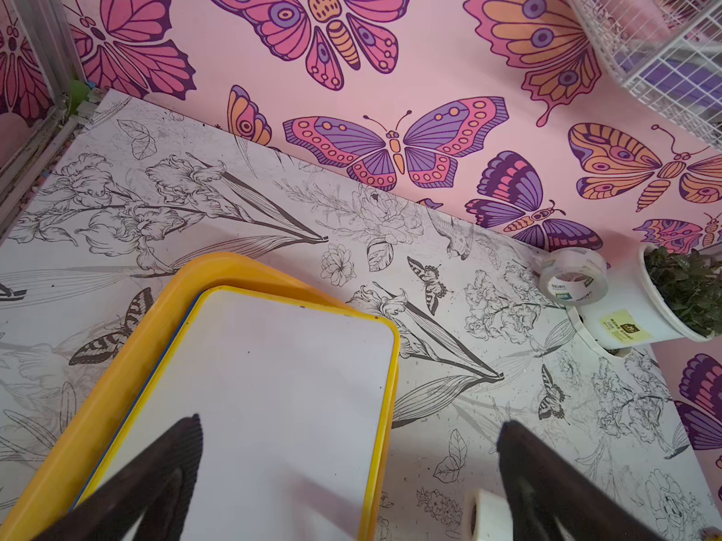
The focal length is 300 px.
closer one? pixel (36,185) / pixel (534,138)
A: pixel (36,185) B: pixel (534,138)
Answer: A
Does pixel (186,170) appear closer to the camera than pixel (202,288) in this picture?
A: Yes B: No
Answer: B
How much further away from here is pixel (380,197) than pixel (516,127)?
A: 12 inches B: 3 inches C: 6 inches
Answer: B
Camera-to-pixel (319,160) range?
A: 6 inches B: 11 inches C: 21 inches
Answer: C
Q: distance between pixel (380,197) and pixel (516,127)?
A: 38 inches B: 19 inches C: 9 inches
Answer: C
